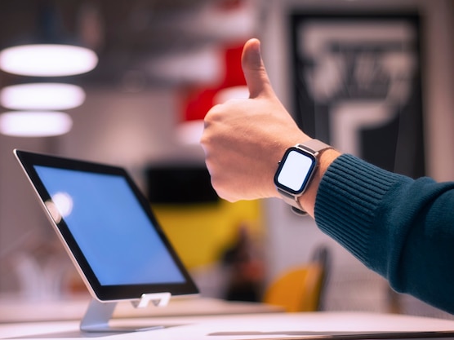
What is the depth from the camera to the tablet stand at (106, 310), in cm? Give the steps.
Edge pixels: (85, 311), (167, 304)
True span across the line of sight ~ 14.3 cm
Span in pixels = sqrt((167 - 85)**2 + (311 - 304)**2) = 82 px
Focal length ~ 720 px
Distance from the camera = focal length * true span / span in pixels = 720 * 14.3 / 82 = 125.6 cm
